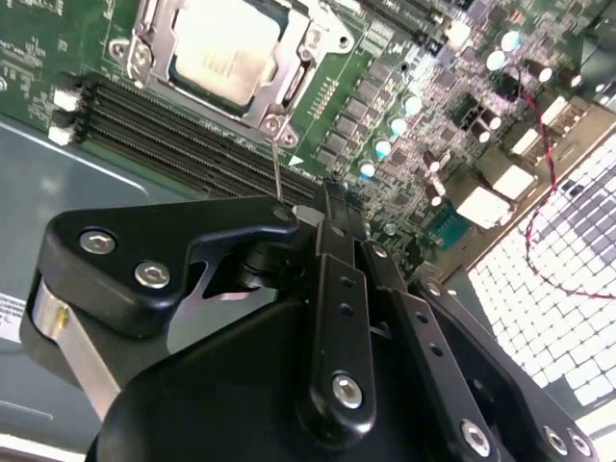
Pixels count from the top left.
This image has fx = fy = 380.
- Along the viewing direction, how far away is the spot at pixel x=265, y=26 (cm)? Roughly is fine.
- 17 cm
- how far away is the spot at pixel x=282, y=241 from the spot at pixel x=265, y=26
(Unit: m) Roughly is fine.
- 0.11 m
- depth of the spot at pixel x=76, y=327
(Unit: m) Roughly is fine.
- 0.07 m
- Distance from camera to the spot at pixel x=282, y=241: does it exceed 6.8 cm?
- yes
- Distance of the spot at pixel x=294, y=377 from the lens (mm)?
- 69 mm
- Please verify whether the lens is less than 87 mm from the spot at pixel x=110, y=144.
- no
